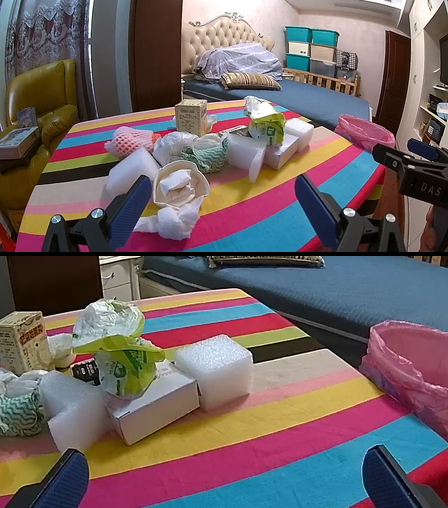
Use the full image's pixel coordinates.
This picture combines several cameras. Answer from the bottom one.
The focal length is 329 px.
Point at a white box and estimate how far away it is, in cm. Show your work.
Position in the image: (156, 403)
Endpoints: (111, 423), (192, 378)
Size in pixels = √((192 − 111)² + (423 − 378)²) = 93 px
True size ≈ 9.0 cm
Distance = focal length × true size / size in pixels = 329 × 9.0 / 93 = 31.8 cm
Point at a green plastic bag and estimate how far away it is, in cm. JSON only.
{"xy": [124, 360], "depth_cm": 29.9}
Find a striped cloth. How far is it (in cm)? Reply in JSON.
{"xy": [225, 488], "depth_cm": 25.5}
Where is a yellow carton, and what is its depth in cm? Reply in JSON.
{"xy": [21, 342], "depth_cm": 32.3}
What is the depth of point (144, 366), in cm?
31.0
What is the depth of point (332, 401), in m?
0.36
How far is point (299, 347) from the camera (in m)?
0.48
